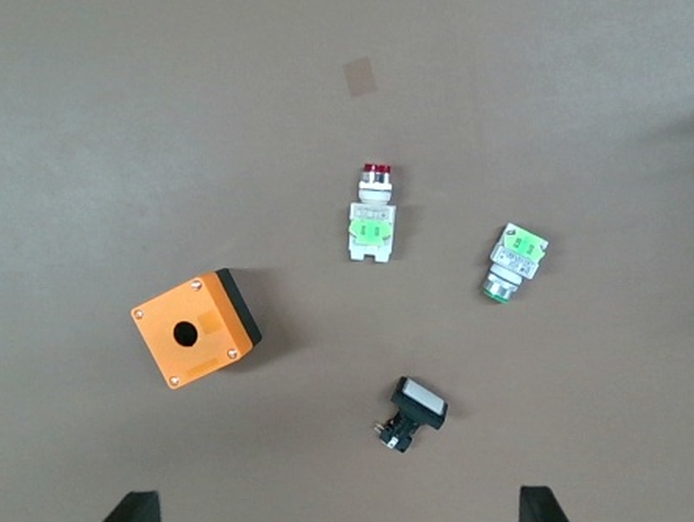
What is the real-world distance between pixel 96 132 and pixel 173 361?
224 millimetres

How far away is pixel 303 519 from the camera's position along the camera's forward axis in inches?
23.06

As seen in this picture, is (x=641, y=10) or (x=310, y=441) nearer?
(x=641, y=10)

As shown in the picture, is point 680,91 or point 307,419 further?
point 307,419

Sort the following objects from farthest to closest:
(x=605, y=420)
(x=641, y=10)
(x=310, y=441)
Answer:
(x=310, y=441) > (x=605, y=420) > (x=641, y=10)

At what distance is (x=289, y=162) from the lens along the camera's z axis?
546mm

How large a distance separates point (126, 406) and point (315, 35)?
39.1 centimetres

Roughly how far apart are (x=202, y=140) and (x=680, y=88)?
41.3cm

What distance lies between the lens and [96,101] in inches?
22.26

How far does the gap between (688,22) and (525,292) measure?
25.9 centimetres

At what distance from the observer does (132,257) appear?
579 mm

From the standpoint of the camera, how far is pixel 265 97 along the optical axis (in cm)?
54.2

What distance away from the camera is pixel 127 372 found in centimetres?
59.4

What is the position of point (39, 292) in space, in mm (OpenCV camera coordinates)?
(-294, 30, 597)

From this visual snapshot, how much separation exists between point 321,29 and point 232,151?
5.20 inches

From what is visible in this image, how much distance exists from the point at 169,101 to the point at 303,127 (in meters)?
0.124

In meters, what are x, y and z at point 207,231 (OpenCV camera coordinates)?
(-0.127, -0.027, 0.565)

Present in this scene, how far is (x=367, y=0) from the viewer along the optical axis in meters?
0.519

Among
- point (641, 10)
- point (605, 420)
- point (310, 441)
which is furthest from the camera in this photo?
point (310, 441)

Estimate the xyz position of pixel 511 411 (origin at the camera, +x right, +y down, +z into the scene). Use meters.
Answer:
(0.150, 0.137, 0.543)

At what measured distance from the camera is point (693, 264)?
0.504 meters

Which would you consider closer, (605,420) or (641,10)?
(641,10)

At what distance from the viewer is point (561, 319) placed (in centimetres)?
52.6
